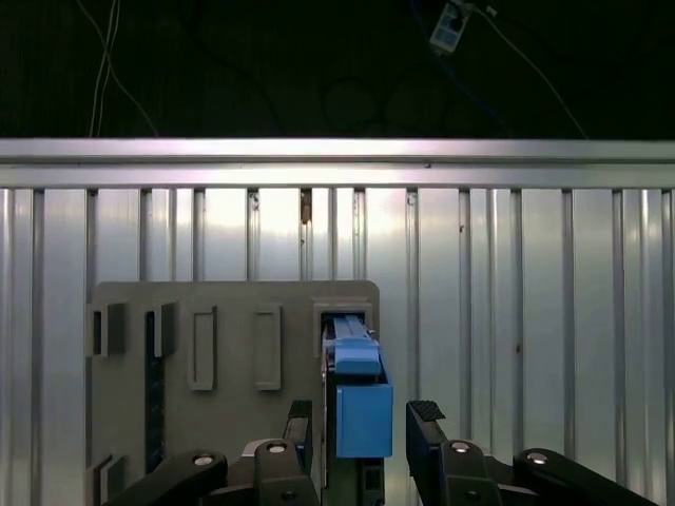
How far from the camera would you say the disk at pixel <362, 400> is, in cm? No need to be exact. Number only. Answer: 15
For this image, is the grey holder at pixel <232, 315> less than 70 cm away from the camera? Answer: yes
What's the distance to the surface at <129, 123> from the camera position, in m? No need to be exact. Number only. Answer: 1.16
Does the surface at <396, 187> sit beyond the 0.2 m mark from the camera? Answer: yes
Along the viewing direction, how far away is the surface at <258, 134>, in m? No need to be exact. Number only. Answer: 1.17
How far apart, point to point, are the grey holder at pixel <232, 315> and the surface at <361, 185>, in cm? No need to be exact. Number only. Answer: 14
